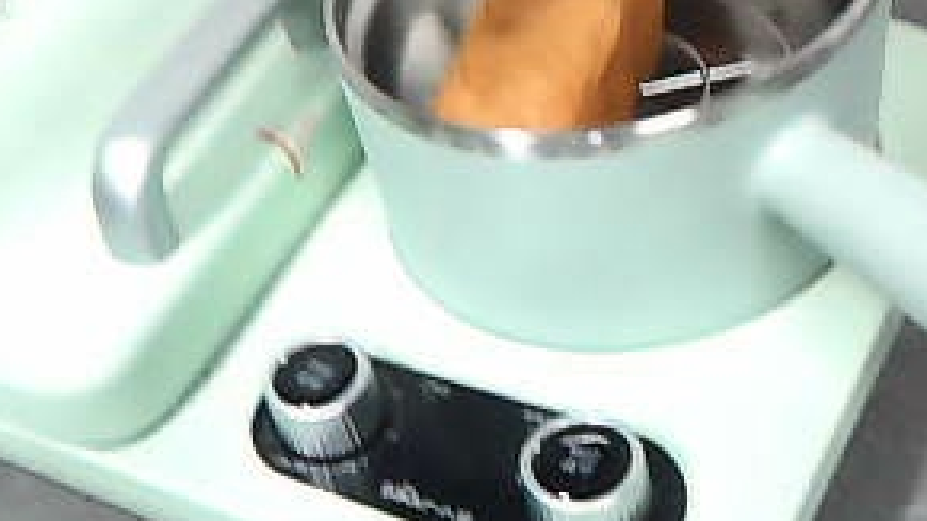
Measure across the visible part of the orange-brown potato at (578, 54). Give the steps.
Real size ≈ 4.8 cm
Opposite edges: (480, 9), (637, 81)
Size in the image = √((637 − 480)² + (81 − 9)²) = 173 px
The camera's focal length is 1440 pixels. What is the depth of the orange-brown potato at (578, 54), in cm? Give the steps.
Depth = focal length × real size ÷ size in the image = 1440 × 4.8 ÷ 173 = 40.0 cm
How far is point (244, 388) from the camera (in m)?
0.453
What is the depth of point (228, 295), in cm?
46.3
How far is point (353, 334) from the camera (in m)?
0.456
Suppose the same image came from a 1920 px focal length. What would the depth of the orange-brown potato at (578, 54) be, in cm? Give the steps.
Depth = focal length × real size ÷ size in the image = 1920 × 4.8 ÷ 173 = 53.3 cm
